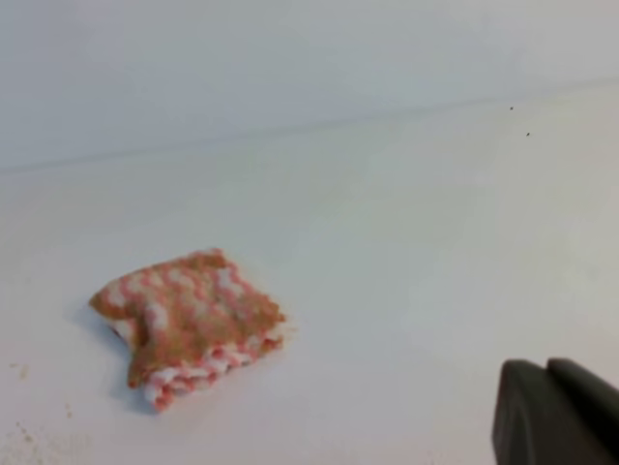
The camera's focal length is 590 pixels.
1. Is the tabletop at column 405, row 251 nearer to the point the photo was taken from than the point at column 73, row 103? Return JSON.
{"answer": true}
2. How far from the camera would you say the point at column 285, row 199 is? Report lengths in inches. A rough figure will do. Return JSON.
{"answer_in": 20}
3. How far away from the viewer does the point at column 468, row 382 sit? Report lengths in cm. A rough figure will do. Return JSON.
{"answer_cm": 33}
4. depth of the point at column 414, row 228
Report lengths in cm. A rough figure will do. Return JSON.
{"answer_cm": 46}
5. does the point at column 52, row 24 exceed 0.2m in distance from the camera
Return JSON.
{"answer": true}
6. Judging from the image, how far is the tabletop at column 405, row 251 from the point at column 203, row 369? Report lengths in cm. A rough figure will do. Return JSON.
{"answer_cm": 18}
